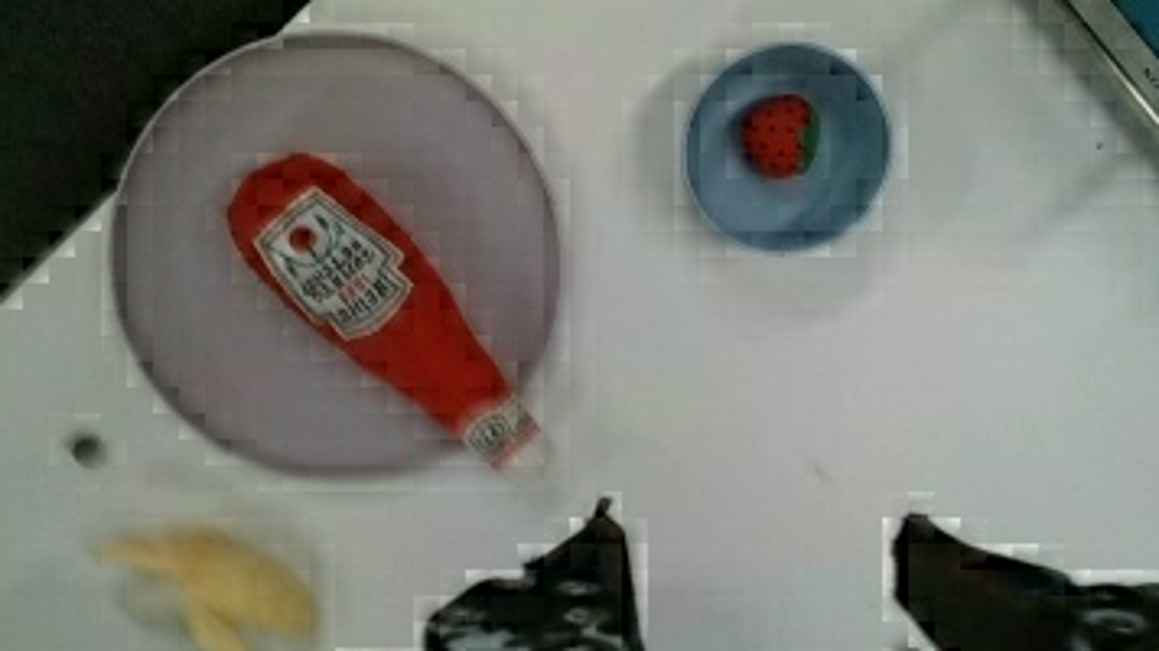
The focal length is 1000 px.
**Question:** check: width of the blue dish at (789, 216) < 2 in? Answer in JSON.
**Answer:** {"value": false}

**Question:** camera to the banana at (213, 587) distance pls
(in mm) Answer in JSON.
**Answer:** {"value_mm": 546}

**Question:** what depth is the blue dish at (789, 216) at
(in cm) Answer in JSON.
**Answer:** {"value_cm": 54.4}

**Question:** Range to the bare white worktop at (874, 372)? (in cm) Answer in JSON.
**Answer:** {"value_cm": 56.7}

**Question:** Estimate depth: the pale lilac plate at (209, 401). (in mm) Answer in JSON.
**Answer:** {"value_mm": 545}

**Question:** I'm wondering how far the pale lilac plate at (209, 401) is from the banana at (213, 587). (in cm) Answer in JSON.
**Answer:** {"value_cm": 10.1}

